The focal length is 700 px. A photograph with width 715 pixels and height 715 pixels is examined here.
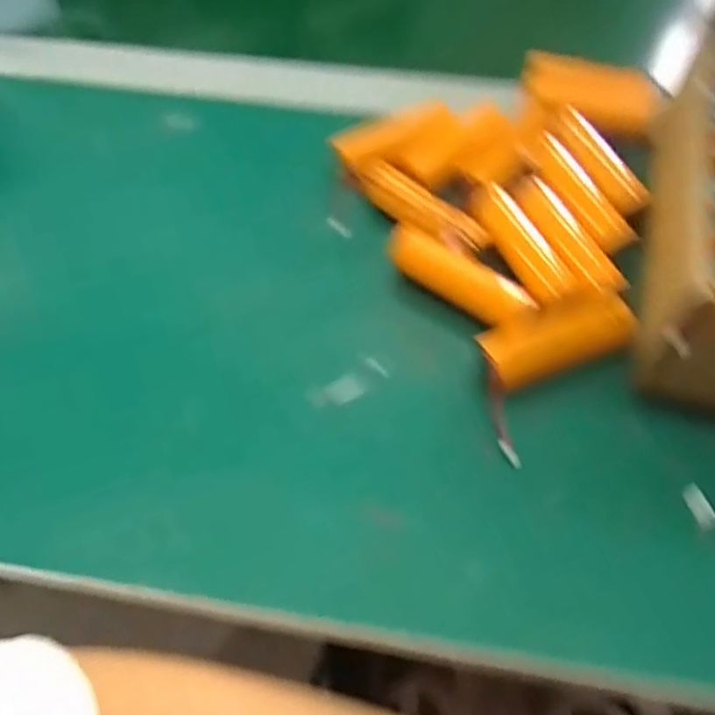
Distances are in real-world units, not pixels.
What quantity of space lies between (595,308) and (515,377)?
0.166 feet

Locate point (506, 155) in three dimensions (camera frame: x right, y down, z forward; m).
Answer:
(0.081, -0.109, 0.377)

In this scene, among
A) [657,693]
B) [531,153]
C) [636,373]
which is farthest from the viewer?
[531,153]

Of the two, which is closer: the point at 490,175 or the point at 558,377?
the point at 558,377

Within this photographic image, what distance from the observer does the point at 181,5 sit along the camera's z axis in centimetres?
71.9

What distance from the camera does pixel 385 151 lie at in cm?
38.4

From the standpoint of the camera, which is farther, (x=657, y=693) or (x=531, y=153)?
(x=531, y=153)

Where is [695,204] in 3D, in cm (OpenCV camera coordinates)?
(14.5, -6.6, 29.9)

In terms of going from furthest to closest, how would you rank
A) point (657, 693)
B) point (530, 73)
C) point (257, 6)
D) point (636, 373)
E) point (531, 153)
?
point (257, 6) → point (530, 73) → point (531, 153) → point (636, 373) → point (657, 693)

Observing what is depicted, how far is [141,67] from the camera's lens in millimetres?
464

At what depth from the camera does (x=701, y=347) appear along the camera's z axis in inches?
10.77

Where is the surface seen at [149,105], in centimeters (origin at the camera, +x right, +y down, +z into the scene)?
(-12.8, -15.5, 42.9)

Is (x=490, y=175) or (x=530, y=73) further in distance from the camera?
(x=530, y=73)

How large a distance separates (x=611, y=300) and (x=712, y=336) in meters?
0.061

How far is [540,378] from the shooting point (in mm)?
316

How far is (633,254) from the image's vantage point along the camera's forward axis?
13.55 inches

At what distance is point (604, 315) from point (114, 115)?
1.016 ft

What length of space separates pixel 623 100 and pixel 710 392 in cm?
18.4

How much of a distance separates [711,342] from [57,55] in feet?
1.454

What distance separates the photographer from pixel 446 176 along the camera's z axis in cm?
37.8

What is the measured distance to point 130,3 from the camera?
2.300 ft

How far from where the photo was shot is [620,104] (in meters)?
0.388

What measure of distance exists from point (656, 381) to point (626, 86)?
181 millimetres
